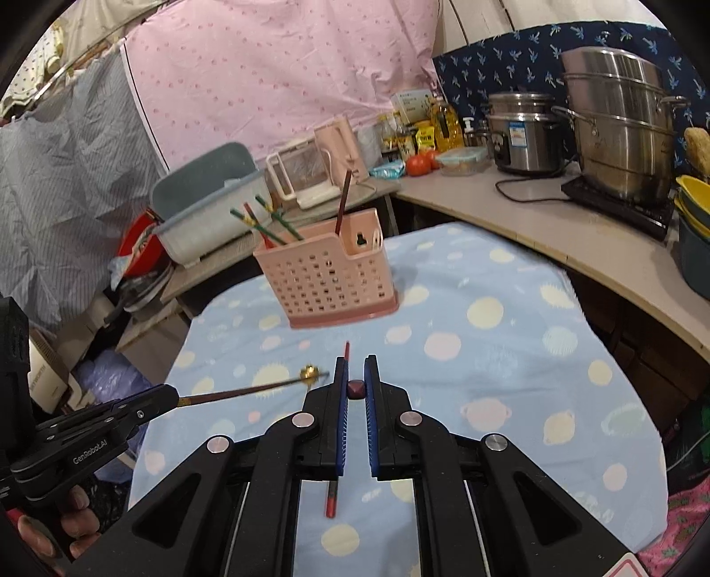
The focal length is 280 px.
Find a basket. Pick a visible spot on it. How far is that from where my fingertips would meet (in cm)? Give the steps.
Where the fingertips would meet: at (359, 374), depth ≈ 12.9 cm
Basket: at (326, 279), depth ≈ 38.8 cm
Forward = object depth - fingertip depth = 38.8 - 12.9 = 25.9 cm
Right of the fingertips ≈ -4.4 cm
Down from the fingertips ≈ -6.4 cm
Total distance = √(forward² + right² + down²) = √(25.9² + (-4.4)² + (-6.4)²) = 27.0 cm
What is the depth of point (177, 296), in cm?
71.5
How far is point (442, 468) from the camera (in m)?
0.057
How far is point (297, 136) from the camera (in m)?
0.933
